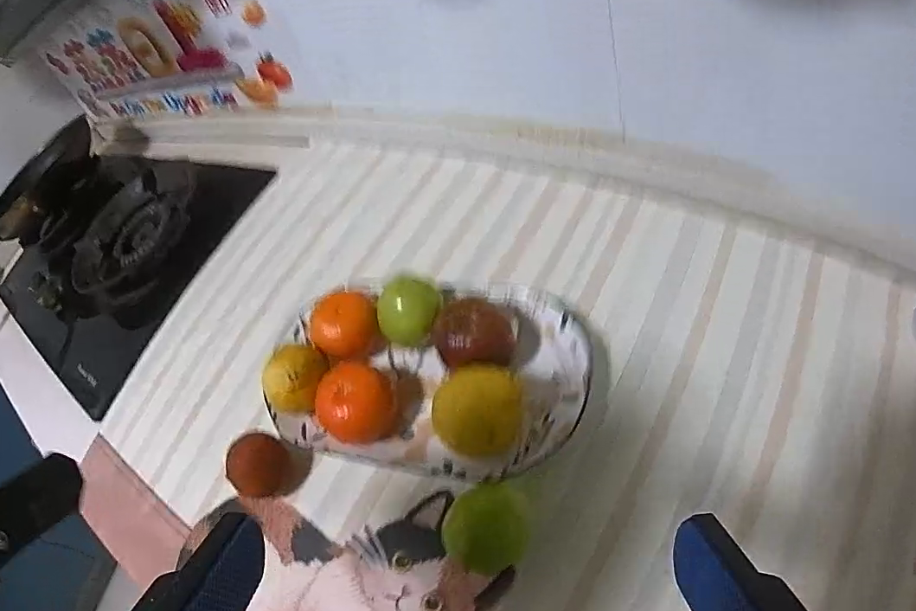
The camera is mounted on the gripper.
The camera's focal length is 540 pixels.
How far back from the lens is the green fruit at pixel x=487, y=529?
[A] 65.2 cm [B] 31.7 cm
[B]
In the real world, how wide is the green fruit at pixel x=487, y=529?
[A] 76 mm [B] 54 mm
[B]
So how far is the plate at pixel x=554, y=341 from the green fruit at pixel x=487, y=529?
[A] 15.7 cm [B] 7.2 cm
[A]
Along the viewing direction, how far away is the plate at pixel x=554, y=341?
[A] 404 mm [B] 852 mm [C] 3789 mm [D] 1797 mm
[A]
